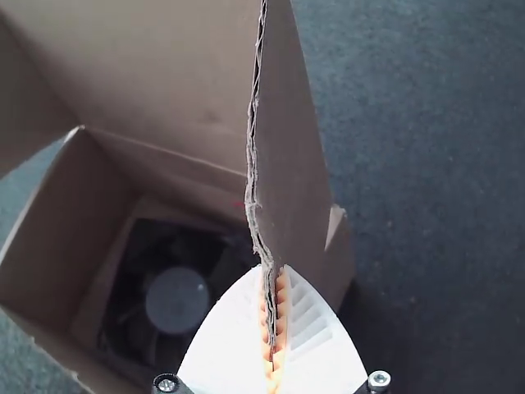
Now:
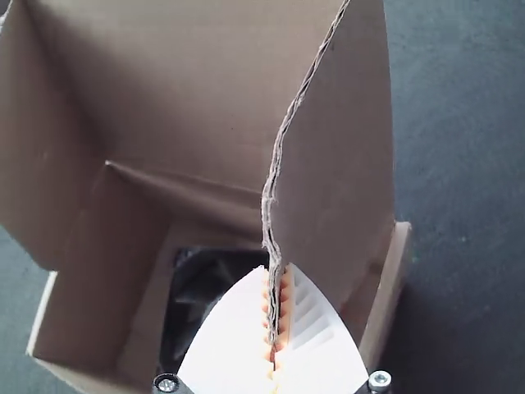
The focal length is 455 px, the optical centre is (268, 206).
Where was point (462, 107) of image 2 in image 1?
[397, 91]
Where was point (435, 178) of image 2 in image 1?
[365, 163]
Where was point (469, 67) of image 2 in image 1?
[407, 52]
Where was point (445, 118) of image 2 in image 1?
[378, 103]
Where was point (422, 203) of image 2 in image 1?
[350, 188]
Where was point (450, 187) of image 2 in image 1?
[380, 172]
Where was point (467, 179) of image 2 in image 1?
[398, 163]
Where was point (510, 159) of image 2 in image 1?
[447, 142]
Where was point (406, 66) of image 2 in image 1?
[341, 53]
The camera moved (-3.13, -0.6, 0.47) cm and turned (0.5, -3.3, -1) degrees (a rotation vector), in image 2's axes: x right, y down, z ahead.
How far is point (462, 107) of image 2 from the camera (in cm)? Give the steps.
In image 1: (397, 91)
Lens distortion: too large to triangulate
Depth ≈ 30.4 cm
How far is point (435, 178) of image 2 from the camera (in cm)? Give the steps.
In image 1: (365, 163)
Lens distortion: too large to triangulate
Depth ≈ 28.5 cm
